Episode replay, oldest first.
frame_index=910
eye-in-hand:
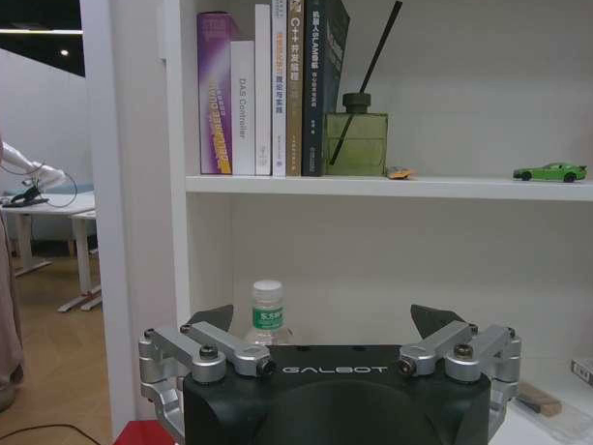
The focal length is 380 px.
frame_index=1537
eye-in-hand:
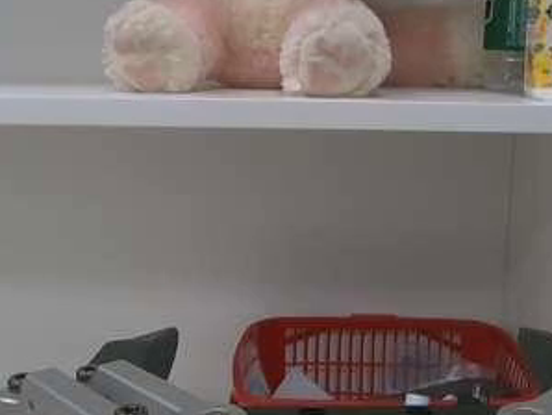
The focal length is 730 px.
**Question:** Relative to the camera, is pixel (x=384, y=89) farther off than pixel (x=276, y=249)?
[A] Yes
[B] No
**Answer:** B

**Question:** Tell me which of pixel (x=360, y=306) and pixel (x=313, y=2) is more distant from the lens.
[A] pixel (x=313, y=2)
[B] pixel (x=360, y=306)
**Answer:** B

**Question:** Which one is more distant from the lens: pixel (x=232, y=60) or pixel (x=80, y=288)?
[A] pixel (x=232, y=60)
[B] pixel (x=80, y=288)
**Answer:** B

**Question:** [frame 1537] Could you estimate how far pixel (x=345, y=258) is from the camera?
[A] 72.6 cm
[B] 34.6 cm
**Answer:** A

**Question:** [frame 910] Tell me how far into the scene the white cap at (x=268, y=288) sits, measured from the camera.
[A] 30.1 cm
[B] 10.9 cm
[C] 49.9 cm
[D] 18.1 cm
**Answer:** C

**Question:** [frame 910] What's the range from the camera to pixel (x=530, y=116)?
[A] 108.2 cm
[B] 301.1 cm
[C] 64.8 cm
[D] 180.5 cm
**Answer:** C

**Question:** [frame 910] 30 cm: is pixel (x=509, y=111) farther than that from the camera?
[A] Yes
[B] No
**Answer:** A

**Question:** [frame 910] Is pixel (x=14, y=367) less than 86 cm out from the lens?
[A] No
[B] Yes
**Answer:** A

